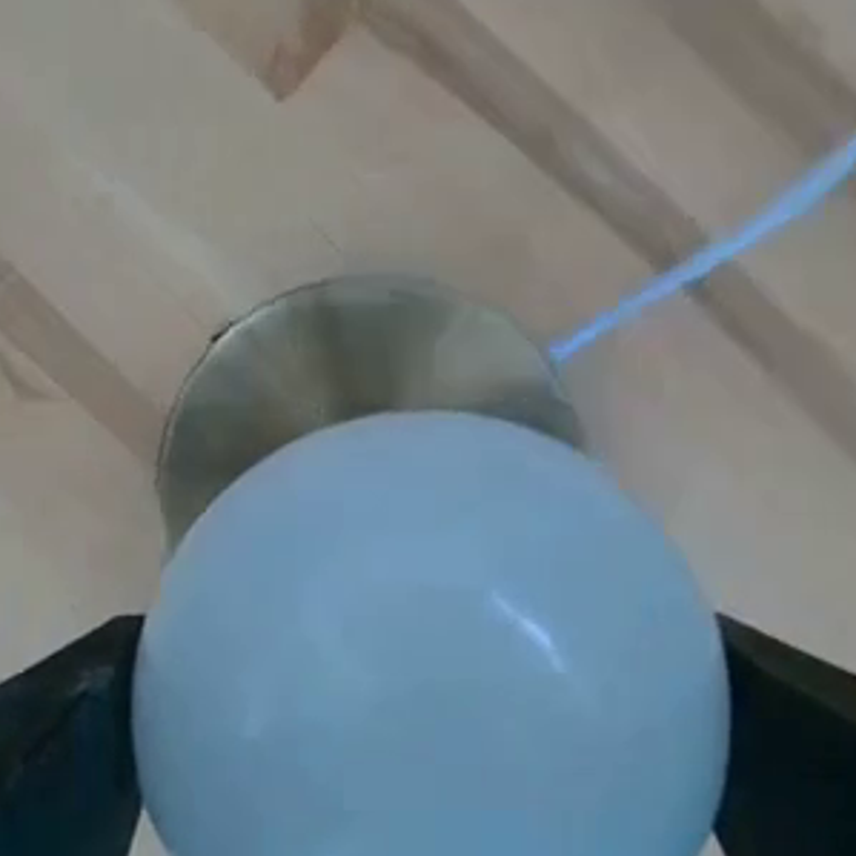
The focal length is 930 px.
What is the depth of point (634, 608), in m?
0.083
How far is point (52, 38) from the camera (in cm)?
21.9
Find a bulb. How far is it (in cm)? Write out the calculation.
Pixel: (430, 677)
Edge pixels: (135, 709), (725, 709)
Apparent size = 725 - 135 = 590 px
True size ≈ 5.6 cm
Depth = focal length * true size / apparent size = 930 * 5.6 / 590 = 8.8 cm
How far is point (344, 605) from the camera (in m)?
0.082
